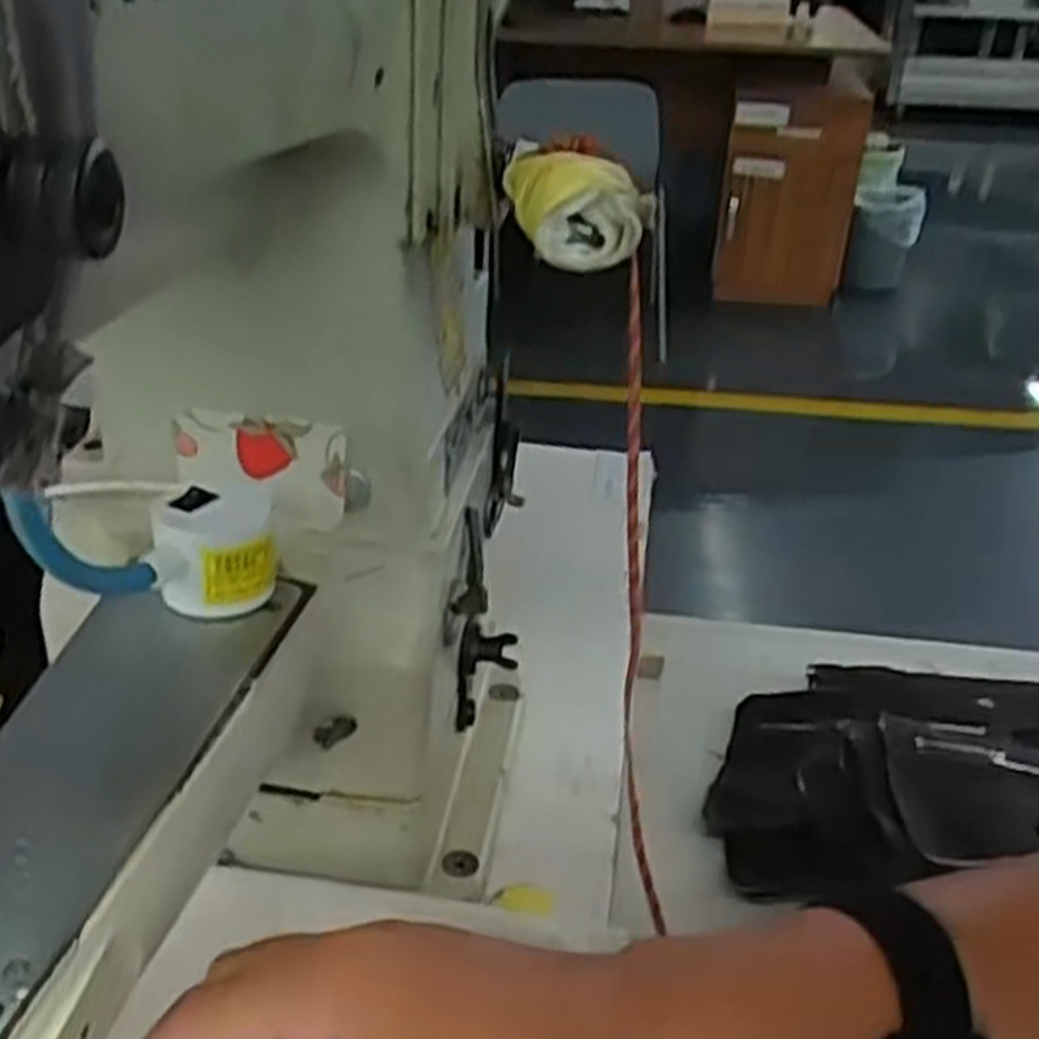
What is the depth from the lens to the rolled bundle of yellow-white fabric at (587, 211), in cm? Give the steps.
Edge pixels: (511, 207), (654, 207)
Real size across the line of sight ≈ 4.5 cm
Size in pixels = 654 - 511 = 143 px
Focal length ≈ 1140 px
Depth = focal length × real size / size in pixels = 1140 × 4.5 / 143 = 35.9 cm
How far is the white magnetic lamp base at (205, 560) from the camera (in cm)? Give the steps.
Edge pixels: (205, 486), (205, 620)
Real size across the line of sight ≈ 4.2 cm
Size in pixels = 620 - 486 = 134 px
Depth = focal length × real size / size in pixels = 1140 × 4.2 / 134 = 35.7 cm
